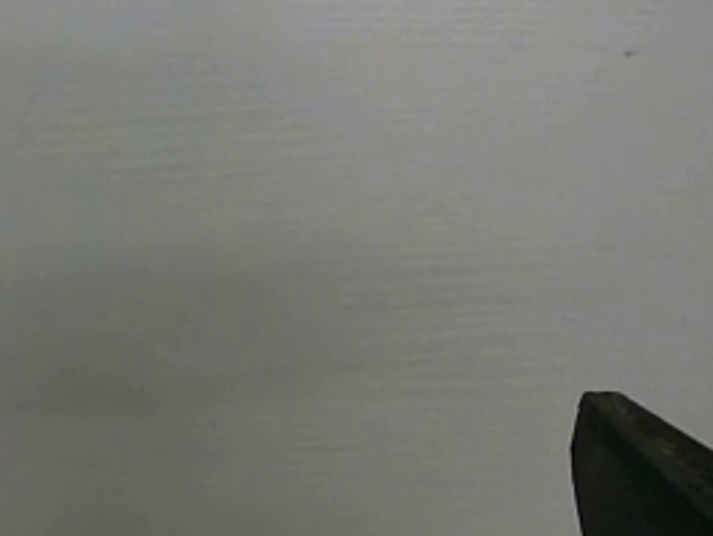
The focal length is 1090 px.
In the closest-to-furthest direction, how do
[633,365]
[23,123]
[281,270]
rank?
[23,123]
[281,270]
[633,365]

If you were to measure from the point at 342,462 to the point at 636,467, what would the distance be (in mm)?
220

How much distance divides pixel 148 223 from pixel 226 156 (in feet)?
0.096

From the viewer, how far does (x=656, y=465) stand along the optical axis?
0.379ft

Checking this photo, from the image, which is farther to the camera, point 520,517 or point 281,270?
point 520,517

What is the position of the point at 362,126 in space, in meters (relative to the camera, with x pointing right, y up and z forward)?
(0.001, 0.040, 0.311)

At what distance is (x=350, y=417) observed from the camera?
333 millimetres

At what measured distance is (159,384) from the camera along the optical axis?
32.1 centimetres

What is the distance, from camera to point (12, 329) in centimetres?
31.1

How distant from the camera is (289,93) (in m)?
0.306

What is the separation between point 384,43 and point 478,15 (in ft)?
0.091

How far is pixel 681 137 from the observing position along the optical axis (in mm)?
326

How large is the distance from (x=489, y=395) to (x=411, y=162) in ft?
0.252

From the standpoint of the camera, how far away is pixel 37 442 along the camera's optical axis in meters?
0.320

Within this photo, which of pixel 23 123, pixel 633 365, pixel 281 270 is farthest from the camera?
pixel 633 365

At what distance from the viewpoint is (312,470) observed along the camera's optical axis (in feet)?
1.099

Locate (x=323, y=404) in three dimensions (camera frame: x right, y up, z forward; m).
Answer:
(-0.010, -0.041, 0.330)

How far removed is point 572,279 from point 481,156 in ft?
0.157

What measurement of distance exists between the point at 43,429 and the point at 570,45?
0.190 meters

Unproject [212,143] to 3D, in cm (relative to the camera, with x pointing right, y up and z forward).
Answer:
(-4.1, 3.5, 30.6)

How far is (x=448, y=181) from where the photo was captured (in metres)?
0.319

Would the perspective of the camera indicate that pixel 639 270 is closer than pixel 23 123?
No
